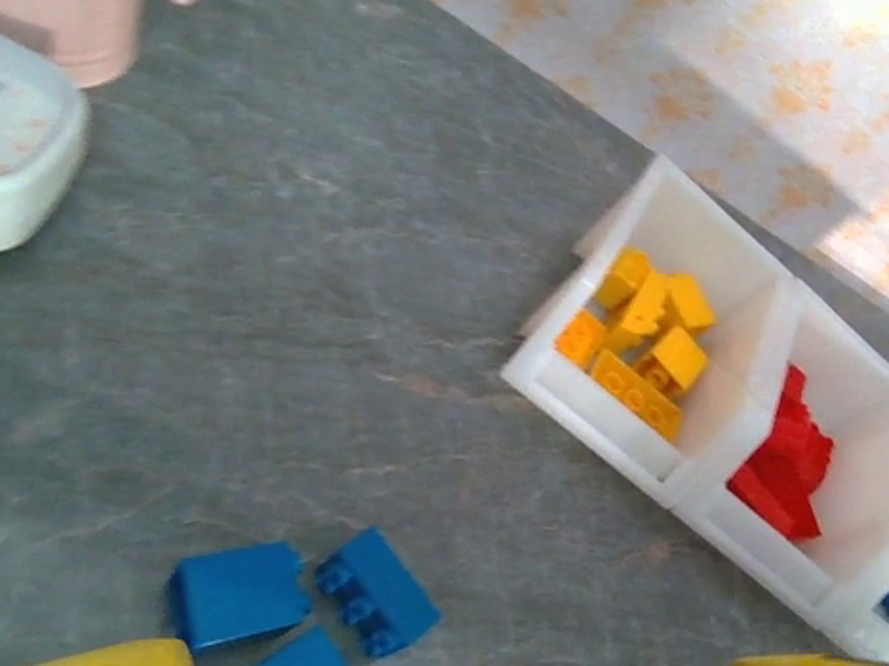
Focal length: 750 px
Operator: Is the blue brick @ column 387, row 606's width under 2 centimetres? True or false?
Robot: False.
Operator: How long is the blue brick @ column 387, row 606, measured along its longest visible side? No need to be exact. Don't use digits.
Robot: Five centimetres.
Operator: What's the as-the-crow-flies distance from the clock @ column 18, row 115 to the yellow brick @ column 615, row 375? No need to be exact. Don't use digits.
Robot: Thirty centimetres.
